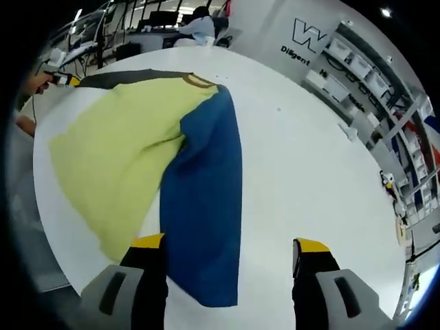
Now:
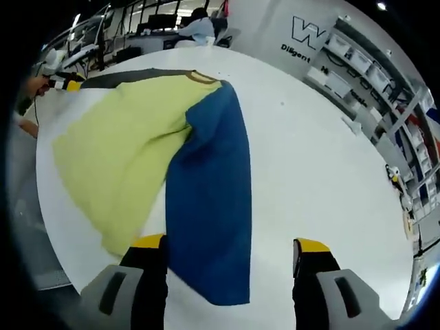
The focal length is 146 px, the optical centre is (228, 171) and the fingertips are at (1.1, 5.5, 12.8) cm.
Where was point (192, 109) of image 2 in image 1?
[187, 117]
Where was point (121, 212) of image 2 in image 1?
[118, 216]
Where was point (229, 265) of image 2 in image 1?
[220, 268]
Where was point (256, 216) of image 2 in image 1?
[246, 222]
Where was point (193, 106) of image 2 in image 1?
[188, 114]
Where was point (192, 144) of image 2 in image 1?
[186, 152]
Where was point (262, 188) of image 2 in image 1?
[253, 195]
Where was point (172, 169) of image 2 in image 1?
[166, 177]
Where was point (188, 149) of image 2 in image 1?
[182, 158]
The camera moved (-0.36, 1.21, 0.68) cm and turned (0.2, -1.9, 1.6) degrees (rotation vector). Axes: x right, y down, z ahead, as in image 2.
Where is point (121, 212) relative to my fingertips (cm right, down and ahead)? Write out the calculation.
In image 1: (118, 216)
Lens distortion: too large to triangulate
Estimated depth ≈ 13.1 cm
Right of the camera ≈ -12.4 cm
Down from the camera ≈ 4.7 cm
Offset = (right, down, depth) - fingertips = (-12.4, 4.7, 13.1) - (1.1, 5.5, 12.8) = (-13.5, -0.8, 0.3) cm
Between the fingers? no
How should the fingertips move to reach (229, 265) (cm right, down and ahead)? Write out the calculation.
In image 1: (220, 268)
Lens distortion: too large to triangulate
Estimated depth ≈ 13.3 cm
Right of the camera ≈ 0.2 cm
Down from the camera ≈ 10.0 cm
Offset = (right, down, depth) - fingertips = (0.2, 10.0, 13.3) - (1.1, 5.5, 12.8) = (-0.9, 4.5, 0.5) cm
Between the fingers? no
